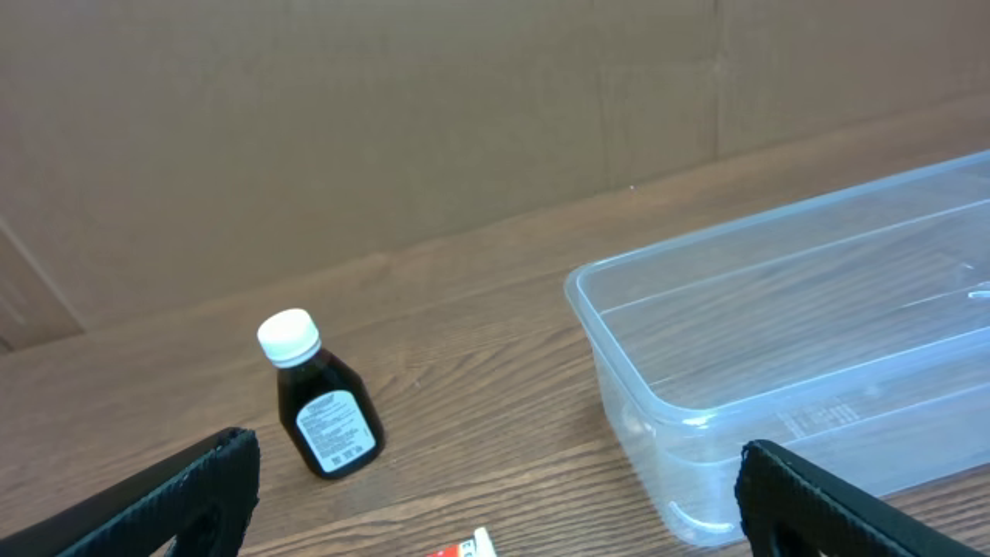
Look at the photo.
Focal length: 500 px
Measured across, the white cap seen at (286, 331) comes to one inch.
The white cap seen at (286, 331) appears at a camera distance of eleven inches.
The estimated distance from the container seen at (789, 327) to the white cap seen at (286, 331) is thirteen inches.
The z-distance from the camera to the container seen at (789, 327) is fourteen inches.
